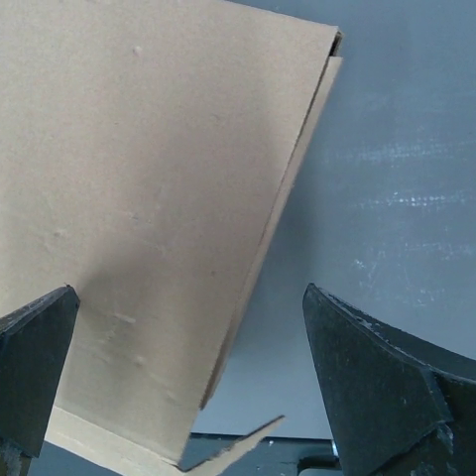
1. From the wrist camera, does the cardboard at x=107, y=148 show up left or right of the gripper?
Left.
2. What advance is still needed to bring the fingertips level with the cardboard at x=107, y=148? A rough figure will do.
2 in.
